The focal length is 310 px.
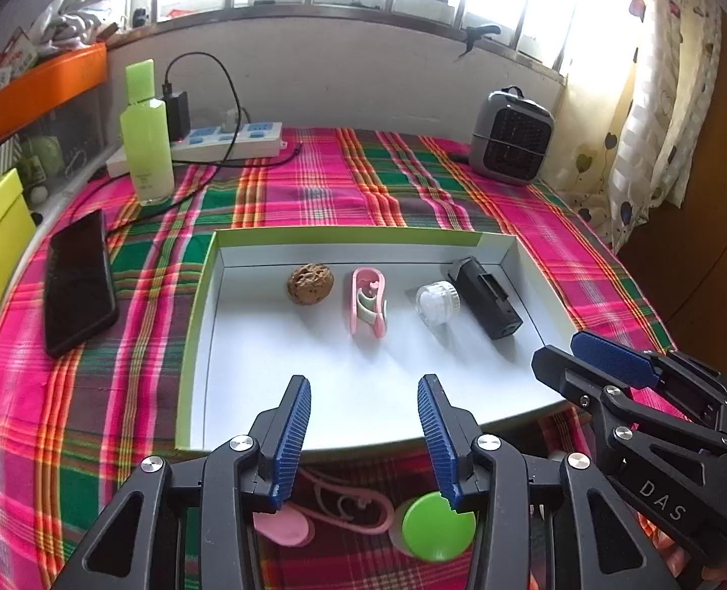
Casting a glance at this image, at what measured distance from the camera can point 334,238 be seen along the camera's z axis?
0.214m

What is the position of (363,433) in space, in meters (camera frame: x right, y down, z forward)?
(0.000, 0.073, 0.153)

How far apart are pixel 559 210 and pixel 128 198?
0.579 m

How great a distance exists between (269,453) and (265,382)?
0.096 meters

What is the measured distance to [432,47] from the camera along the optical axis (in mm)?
427

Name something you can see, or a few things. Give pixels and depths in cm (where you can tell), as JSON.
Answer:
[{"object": "small clear jar", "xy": [437, 305]}, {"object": "walnut", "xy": [310, 284], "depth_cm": 18.6}, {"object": "pink clip", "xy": [367, 309], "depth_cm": 19.8}, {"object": "shallow white tray", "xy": [196, 325], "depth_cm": 14.8}, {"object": "plaid-covered tabletop", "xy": [312, 198], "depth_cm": 28.7}, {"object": "green round lid", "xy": [437, 528], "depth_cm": 10.0}]

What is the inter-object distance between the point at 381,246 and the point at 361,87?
0.424 m

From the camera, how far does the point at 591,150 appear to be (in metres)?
0.508

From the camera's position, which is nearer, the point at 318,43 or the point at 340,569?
the point at 340,569

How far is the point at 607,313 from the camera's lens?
0.250 metres

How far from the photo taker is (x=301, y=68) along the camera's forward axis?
428 millimetres

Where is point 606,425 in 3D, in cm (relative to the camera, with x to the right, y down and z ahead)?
(8.4, 4.4, 7.6)

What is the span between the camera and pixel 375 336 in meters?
0.194

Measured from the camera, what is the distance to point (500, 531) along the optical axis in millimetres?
45

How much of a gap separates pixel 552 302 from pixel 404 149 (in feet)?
1.070

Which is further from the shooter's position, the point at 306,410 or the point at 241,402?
the point at 241,402

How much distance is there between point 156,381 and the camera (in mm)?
149

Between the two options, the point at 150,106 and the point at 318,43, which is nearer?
the point at 150,106
